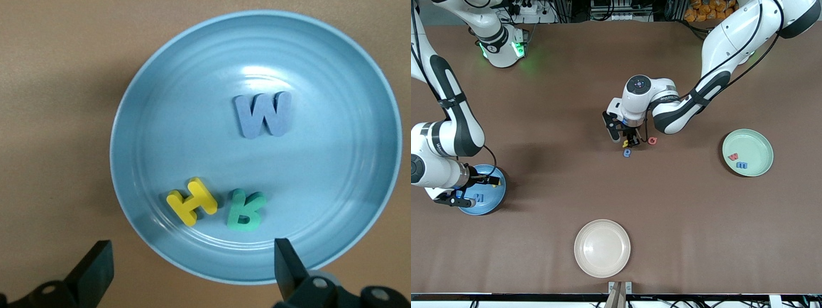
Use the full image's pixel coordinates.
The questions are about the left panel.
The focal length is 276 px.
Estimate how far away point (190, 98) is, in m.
0.19
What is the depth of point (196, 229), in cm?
21.9
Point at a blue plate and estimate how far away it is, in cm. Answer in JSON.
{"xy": [338, 56], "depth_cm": 17.5}
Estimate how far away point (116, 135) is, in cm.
18.1
